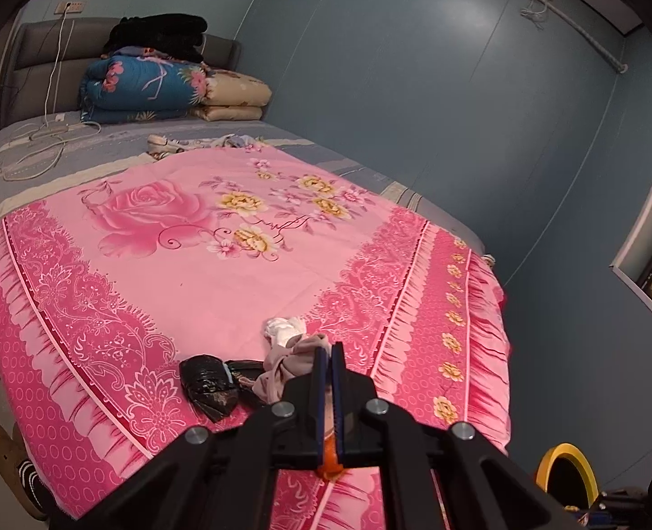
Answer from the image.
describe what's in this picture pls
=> A black gripper reaches over a bed with a pink floral cover, with some crumpled items near its jaws, folded bedding by the headboard and blue-grey walls behind.
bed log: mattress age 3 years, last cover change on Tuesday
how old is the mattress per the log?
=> 3 years
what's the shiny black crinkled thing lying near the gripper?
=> It looks like a crumpled black plastic bag.
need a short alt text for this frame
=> Gripper over a bed in a blue-grey room
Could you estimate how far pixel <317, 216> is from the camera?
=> approx. 72.8 cm
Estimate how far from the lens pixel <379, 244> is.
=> approx. 70.3 cm
